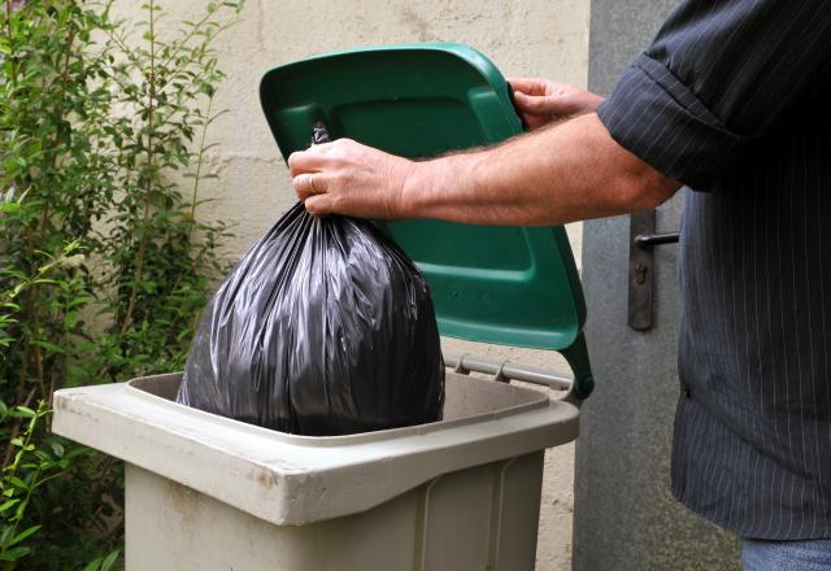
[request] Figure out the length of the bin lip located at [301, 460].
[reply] about 1.6 ft
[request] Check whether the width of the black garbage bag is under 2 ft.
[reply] yes
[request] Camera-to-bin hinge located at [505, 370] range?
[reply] about 5.8 ft
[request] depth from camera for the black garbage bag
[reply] about 4.6 ft
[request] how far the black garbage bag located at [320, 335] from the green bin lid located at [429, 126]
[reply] about 1.2 ft
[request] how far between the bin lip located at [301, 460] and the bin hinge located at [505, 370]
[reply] about 1.8 ft
